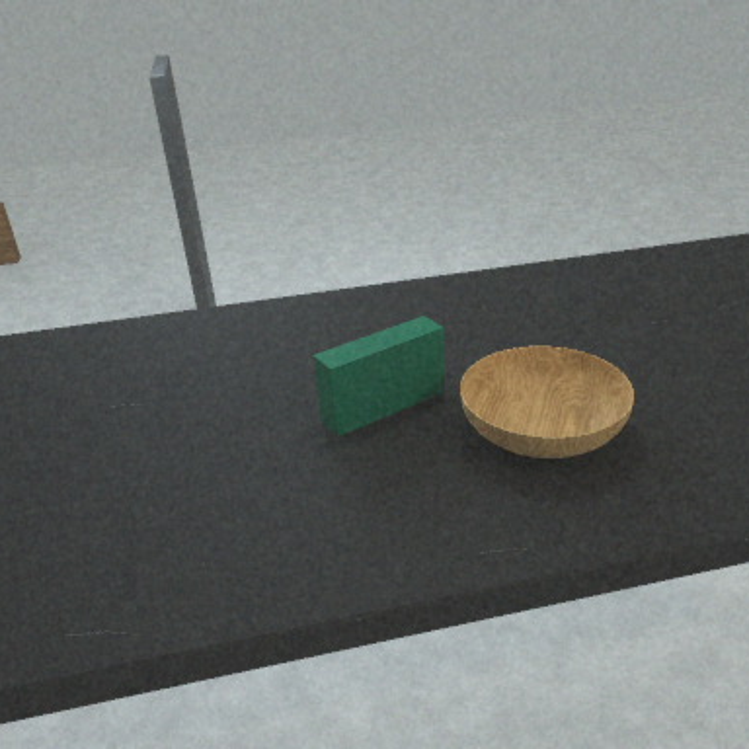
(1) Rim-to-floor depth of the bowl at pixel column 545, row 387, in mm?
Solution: approx. 40 mm
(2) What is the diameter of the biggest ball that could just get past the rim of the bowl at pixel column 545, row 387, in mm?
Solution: approx. 139 mm
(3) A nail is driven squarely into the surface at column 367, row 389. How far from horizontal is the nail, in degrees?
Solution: approx. 0°
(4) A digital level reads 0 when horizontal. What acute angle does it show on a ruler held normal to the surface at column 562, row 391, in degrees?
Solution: approx. 55°
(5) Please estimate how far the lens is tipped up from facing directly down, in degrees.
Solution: approx. 59°
